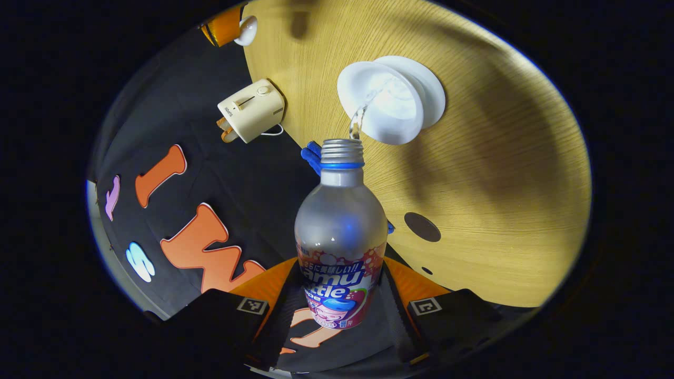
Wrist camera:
what is distance of the dark round coaster at 422,227 to the camera
A: 18 cm
B: 31 cm
B: 31 cm
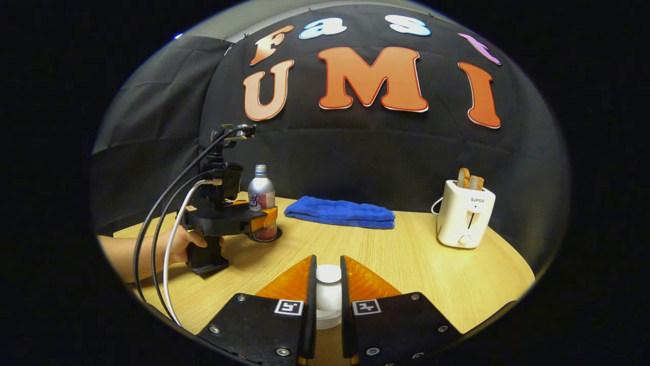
what is distance of the white teacup lid knob at 329,275 to the camera
A: 3 cm
B: 12 cm
C: 23 cm
D: 6 cm
B: 12 cm
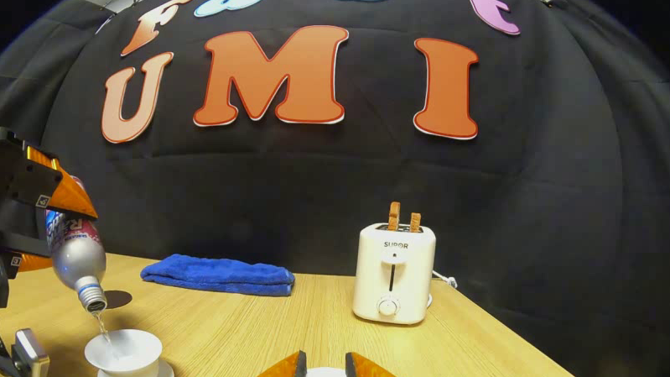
what is distance of the folded blue towel at 219,274 to the camera
A: 30 cm
B: 53 cm
B: 53 cm
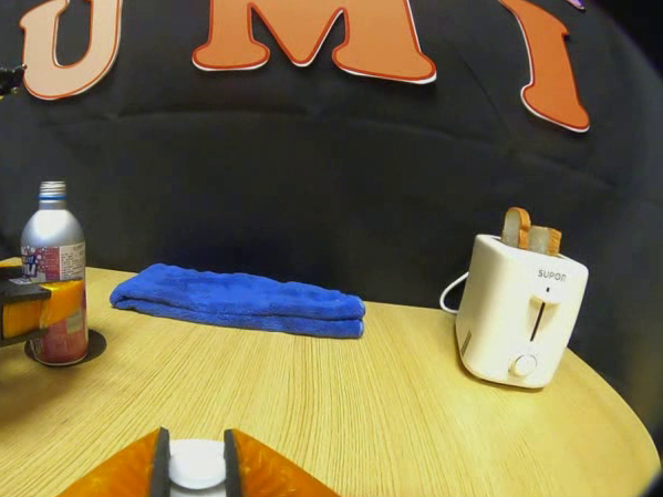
what is distance of the folded blue towel at 246,300 to the camera
A: 17 cm
B: 29 cm
C: 50 cm
D: 10 cm
C: 50 cm
